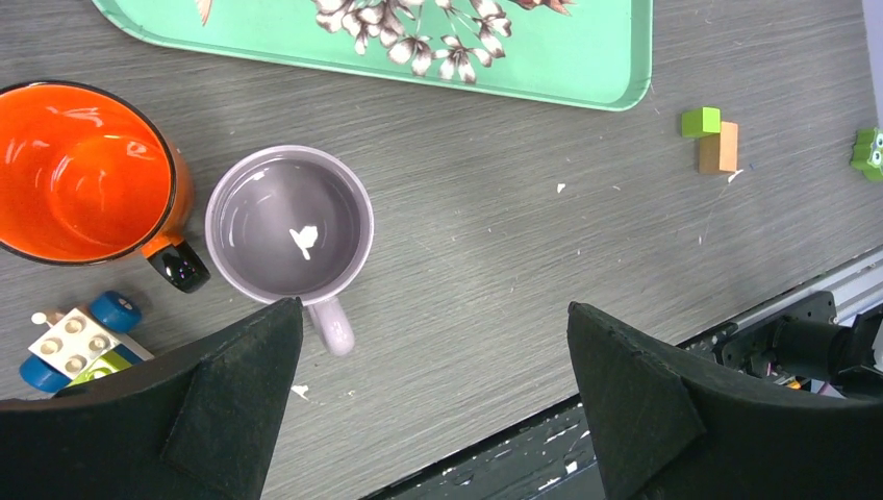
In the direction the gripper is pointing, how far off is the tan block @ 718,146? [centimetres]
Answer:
Approx. 29.3 cm.
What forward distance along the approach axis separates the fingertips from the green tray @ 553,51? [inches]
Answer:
12.4 in forward.
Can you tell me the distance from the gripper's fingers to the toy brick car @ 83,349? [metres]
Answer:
Distance is 0.239 m.
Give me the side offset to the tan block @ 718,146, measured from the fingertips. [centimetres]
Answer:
From here, 28.6 cm right.
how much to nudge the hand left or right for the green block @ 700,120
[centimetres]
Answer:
For the green block @ 700,120: 26.2 cm right.
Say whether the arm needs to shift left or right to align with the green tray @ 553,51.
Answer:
My answer: right.
